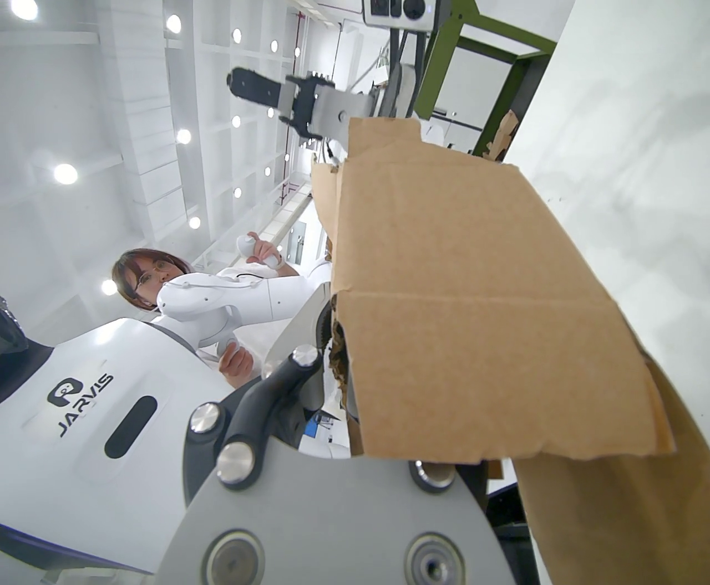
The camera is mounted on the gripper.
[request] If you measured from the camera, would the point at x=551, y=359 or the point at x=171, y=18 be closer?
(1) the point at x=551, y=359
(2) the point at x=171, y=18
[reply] (1)
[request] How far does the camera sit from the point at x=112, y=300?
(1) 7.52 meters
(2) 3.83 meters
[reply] (2)
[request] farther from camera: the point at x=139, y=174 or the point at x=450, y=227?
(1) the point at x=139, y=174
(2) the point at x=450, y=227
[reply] (1)
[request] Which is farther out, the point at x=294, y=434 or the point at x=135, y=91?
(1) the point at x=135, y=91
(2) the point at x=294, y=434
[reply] (1)
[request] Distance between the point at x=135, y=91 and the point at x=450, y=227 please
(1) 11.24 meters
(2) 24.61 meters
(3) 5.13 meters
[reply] (3)
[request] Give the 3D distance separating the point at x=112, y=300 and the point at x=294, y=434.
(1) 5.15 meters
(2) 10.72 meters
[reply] (1)
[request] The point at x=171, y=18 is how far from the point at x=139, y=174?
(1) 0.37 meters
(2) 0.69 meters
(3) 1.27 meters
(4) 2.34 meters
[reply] (4)
